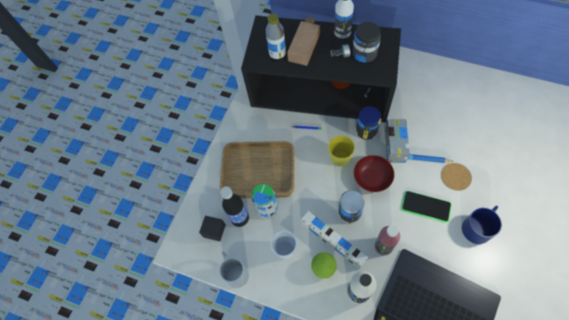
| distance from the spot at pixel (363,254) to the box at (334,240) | 0.09m |
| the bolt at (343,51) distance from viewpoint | 1.31m |
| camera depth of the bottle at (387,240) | 1.15m |
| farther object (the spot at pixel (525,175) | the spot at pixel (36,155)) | the spot at pixel (36,155) |
